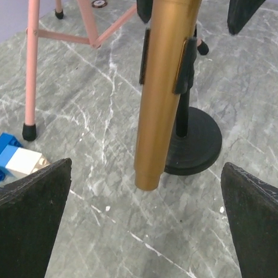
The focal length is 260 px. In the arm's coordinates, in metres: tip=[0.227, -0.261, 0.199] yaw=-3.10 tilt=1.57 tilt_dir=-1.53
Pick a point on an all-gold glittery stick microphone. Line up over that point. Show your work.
All-gold glittery stick microphone: pixel (164, 92)
Going straight down, the gripper lands at: (160, 254)
Error right in the picture: about 0.010 m
Error up in the picture: about 0.079 m
Picture right, in the arm's axes = (cos(yaw), sin(yaw)) = (cos(-3.10), sin(-3.10)) = (-0.999, -0.042)
Picture up, in the arm's axes = (-sin(yaw), cos(yaw)) = (0.042, -0.999)
Move = error right * picture right + error up * picture up = 0.010 * (-0.999, -0.042) + 0.079 * (0.042, -0.999) = (-0.007, -0.079) m
Goal = tip + move = (0.227, -0.261) + (-0.007, -0.079) = (0.220, -0.340) m
Length of the move = sqrt((-0.007)^2 + (-0.079)^2) = 0.079 m
Lined up already (within 0.02 m)? 0.079 >= 0.02, so no
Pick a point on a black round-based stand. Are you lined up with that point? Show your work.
Black round-based stand: pixel (197, 147)
Going straight down, the gripper lands at: (160, 254)
Error right in the picture: about 0.052 m
Error up in the picture: about 0.135 m
Picture right, in the arm's axes = (cos(yaw), sin(yaw)) = (cos(-3.10), sin(-3.10)) = (-0.999, -0.042)
Picture up, in the arm's axes = (-sin(yaw), cos(yaw)) = (0.042, -0.999)
Move = error right * picture right + error up * picture up = 0.052 * (-0.999, -0.042) + 0.135 * (0.042, -0.999) = (-0.046, -0.137) m
Goal = tip + move = (0.227, -0.261) + (-0.046, -0.137) = (0.181, -0.398) m
Length of the move = sqrt((-0.046)^2 + (-0.137)^2) = 0.145 m
Lined up (within 0.02 m)? 0.145 >= 0.02, so no
